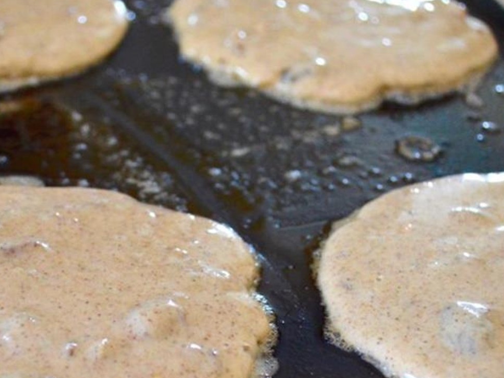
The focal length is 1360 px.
Prompt: Camera distance of the raw batter pancake seen at (330, 37)? Answer in centimeters.
Response: 45.6

